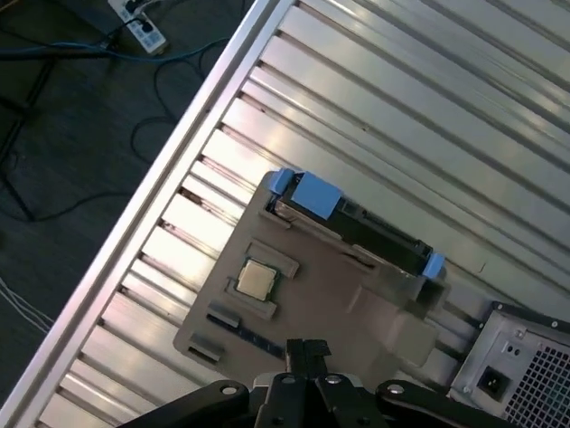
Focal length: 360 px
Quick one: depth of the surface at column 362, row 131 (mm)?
388 mm
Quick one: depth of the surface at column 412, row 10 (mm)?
396 mm
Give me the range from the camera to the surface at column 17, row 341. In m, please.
1.171 m
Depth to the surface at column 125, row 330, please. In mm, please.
367 mm
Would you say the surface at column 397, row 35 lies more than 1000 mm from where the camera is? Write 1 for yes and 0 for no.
0
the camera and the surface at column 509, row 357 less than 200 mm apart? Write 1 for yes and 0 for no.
0
